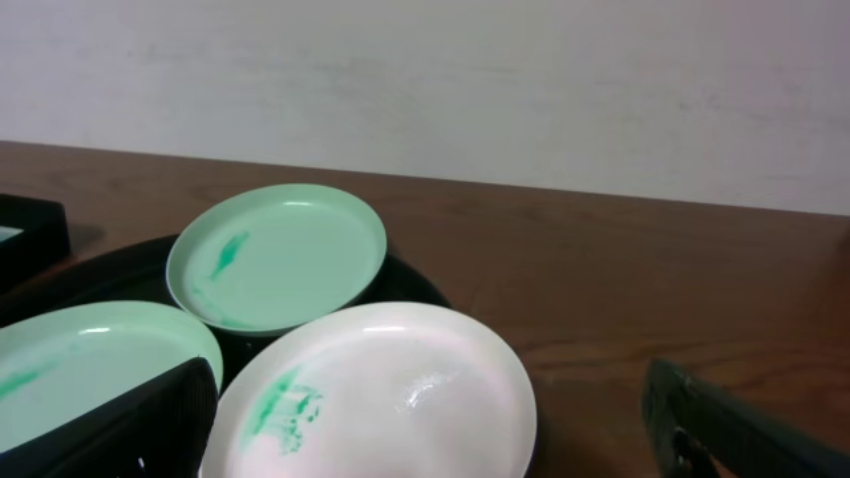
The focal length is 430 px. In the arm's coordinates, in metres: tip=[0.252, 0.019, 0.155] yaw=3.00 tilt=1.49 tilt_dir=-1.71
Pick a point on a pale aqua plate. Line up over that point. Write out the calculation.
Pale aqua plate: at (275, 258)
Spot straight below the gripper: below the image
Gap right in the image ≈ -0.131 m
Gap up in the image ≈ 0.265 m
Image right, in the arm's axes = (cos(yaw), sin(yaw)) = (cos(3.00), sin(3.00)) = (-0.990, 0.141)
Image up, in the arm's axes = (-sin(yaw), cos(yaw)) = (-0.141, -0.990)
Move = gap right × image right + gap up × image up = -0.131 × (-0.990, 0.141) + 0.265 × (-0.141, -0.990) = (0.092, -0.281) m
Target = tip + move = (0.252, 0.019) + (0.092, -0.281) = (0.344, -0.262) m
Distance to move = √(0.092² + (-0.281)²) = 0.296 m
Lined up to begin with (within 0.02 m)? 0.296 ≥ 0.02, so no
